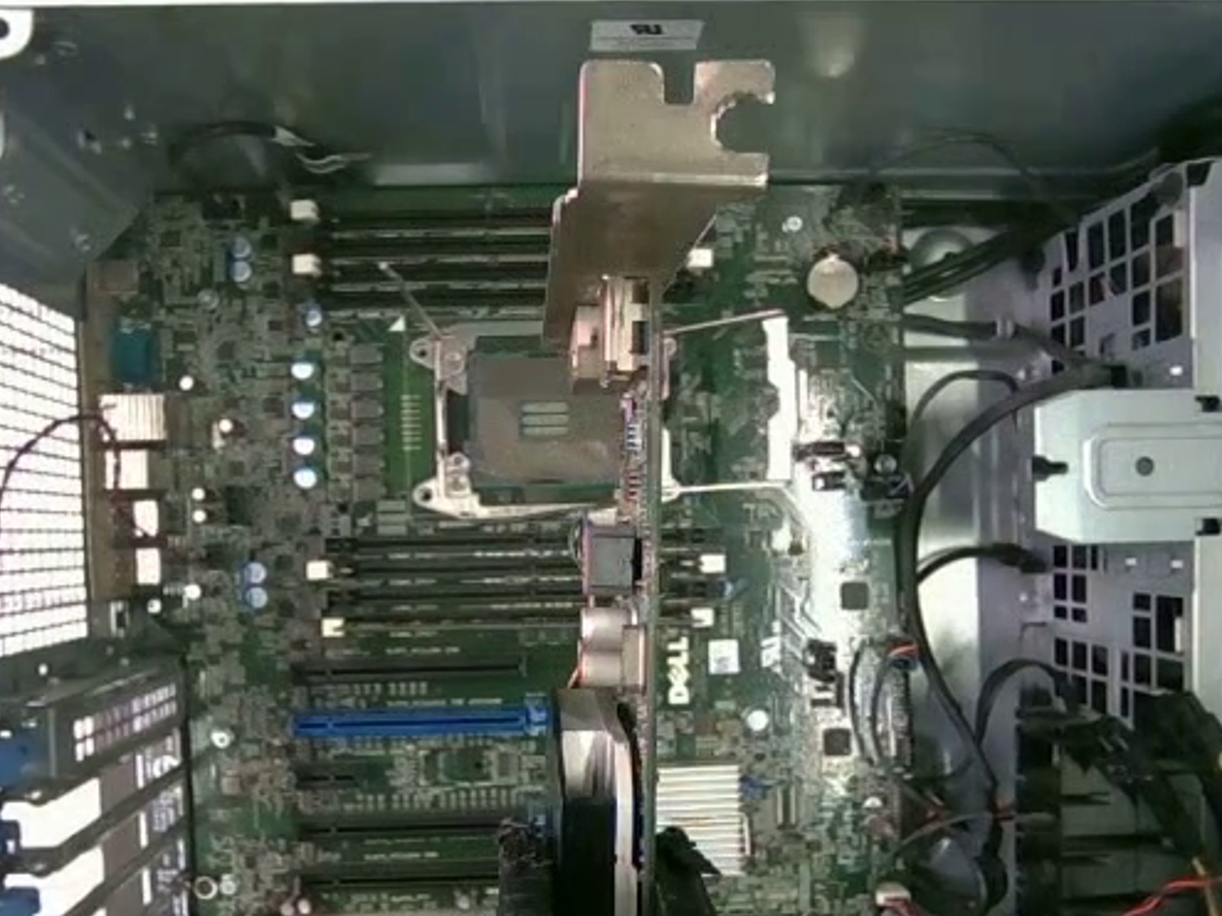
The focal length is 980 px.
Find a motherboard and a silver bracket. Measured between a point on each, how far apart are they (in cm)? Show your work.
Motherboard: at (364, 509), depth: about 37.9 cm
Silver bracket: at (1136, 465), depth: about 30.5 cm
Gap across the image: about 25.9 cm
Depth gap = 37.9 - 30.5 = 7.4 cm
Distance = sqrt(gap across the image^2 + depth gap^2) = sqrt(25.9^2 + 7.4^2) = 26.9 cm
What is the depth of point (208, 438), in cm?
37.6
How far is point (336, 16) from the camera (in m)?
0.235
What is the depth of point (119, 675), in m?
0.328
